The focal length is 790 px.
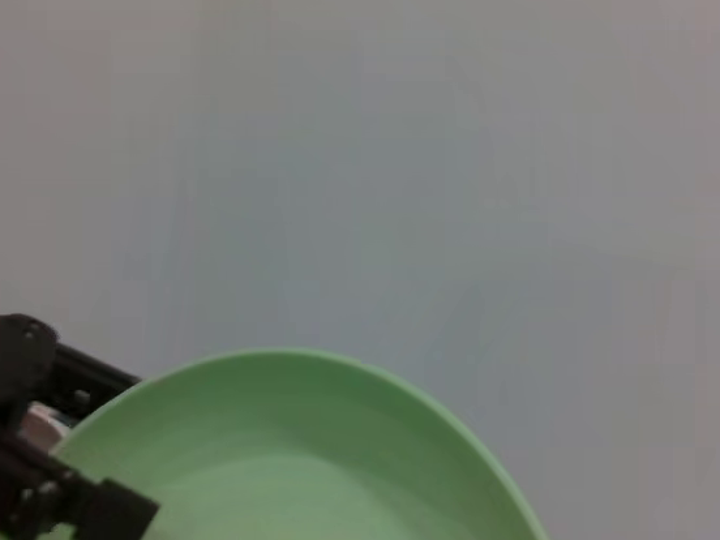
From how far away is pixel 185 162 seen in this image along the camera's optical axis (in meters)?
0.521

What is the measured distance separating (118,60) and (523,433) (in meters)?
0.352

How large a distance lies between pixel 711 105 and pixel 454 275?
0.162 metres

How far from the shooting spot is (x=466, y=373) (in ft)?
1.513

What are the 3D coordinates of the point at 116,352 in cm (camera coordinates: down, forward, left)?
(5.7, 55.3, 16.8)

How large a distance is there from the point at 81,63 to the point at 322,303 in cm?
23.1

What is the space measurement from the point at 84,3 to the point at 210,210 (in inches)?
6.37

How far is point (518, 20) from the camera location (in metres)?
0.435

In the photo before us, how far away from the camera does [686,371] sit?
1.353 feet

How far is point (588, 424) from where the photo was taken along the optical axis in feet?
1.433

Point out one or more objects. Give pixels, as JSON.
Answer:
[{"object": "plate", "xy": [298, 470]}]

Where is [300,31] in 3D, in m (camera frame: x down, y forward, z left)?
(-0.145, 0.482, 0.036)

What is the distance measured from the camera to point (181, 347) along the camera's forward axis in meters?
0.536

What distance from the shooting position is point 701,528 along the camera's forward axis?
41.0 centimetres

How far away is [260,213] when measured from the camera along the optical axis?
50.4 cm
